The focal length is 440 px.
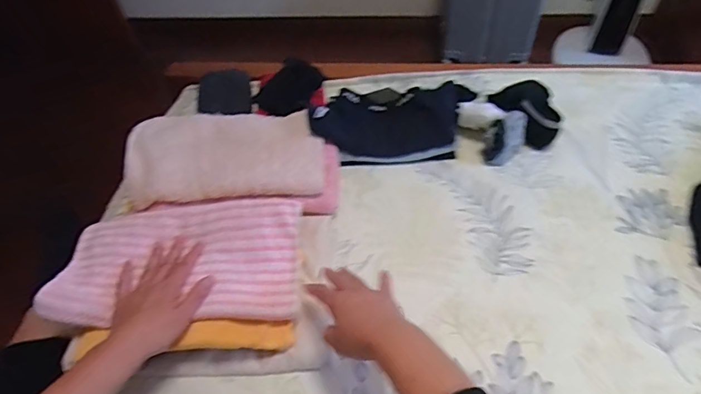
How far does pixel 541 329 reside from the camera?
571mm

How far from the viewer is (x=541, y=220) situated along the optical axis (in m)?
0.691

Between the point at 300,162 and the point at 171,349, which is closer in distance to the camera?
the point at 171,349

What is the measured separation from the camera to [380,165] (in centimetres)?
78.5

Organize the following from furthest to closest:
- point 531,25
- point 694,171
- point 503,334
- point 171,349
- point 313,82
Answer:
point 531,25, point 313,82, point 694,171, point 503,334, point 171,349

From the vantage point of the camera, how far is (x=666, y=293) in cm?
60.3

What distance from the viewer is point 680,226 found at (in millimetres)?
681

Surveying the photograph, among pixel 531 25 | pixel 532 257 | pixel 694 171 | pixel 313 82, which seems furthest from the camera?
pixel 531 25

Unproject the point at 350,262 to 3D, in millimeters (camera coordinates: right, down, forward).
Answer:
(0, 97, 656)

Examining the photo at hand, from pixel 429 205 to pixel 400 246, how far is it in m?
0.096

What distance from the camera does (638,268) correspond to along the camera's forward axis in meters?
0.629

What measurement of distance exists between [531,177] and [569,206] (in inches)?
3.13

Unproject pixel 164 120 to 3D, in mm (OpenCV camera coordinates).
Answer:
(-351, -145, 836)

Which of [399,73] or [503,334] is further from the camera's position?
[399,73]

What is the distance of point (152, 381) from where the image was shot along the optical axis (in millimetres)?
552

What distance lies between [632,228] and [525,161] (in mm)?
196

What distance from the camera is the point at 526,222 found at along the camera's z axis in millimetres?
691

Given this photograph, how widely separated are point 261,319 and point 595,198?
55.2 cm

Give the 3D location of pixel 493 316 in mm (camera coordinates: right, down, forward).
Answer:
(190, 158, 587)

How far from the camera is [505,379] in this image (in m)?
0.535

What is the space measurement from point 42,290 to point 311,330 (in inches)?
13.12

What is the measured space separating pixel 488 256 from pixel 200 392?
430mm

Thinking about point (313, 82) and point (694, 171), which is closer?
point (694, 171)
